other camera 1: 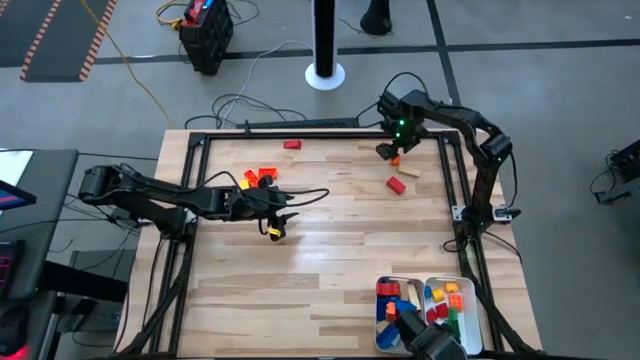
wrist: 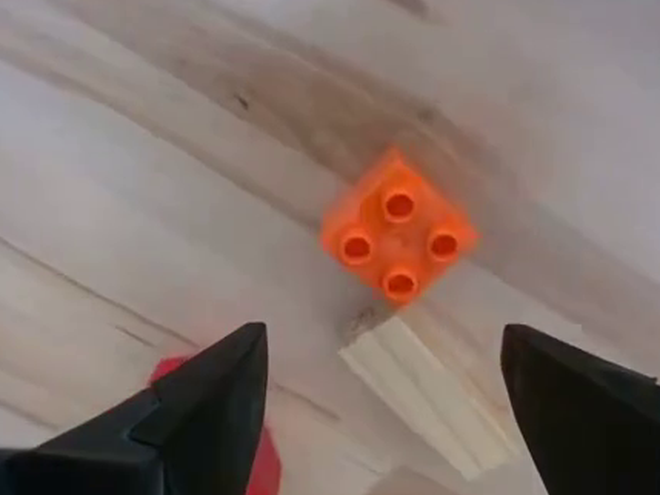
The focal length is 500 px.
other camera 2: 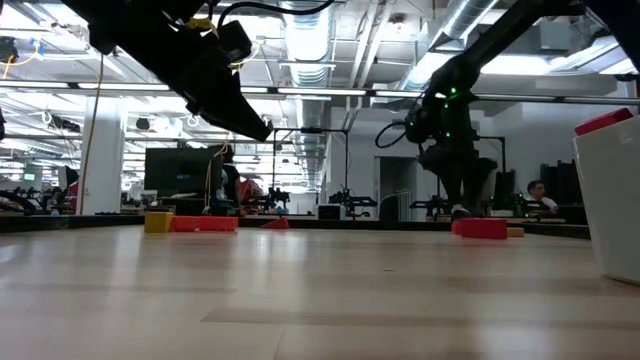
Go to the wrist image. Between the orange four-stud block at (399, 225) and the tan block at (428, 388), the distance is 63 mm.
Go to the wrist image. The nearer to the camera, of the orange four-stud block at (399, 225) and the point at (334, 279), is the orange four-stud block at (399, 225).
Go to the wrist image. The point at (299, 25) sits 135 mm from the camera.
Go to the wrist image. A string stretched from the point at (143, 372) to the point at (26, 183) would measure 76 mm.
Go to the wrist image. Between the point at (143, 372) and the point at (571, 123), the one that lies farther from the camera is the point at (143, 372).
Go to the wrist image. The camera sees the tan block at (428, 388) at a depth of 164 mm.
